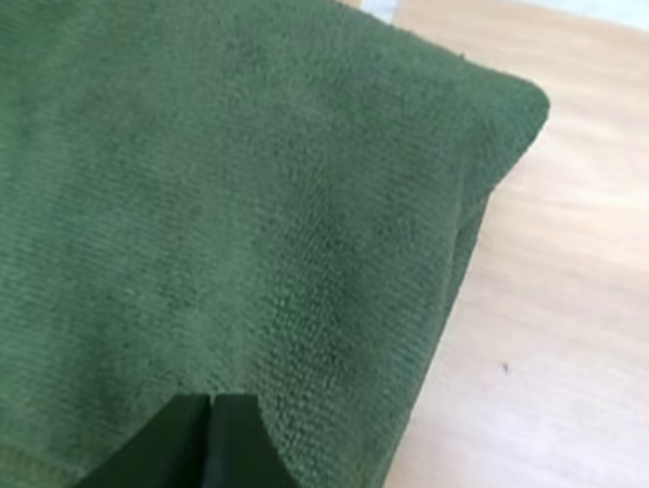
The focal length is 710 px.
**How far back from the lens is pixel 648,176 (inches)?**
8.6 inches.

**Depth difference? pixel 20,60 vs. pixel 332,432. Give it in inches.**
1.5 inches.

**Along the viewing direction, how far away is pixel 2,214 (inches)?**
7.6 inches.

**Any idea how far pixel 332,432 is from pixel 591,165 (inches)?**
4.6 inches.

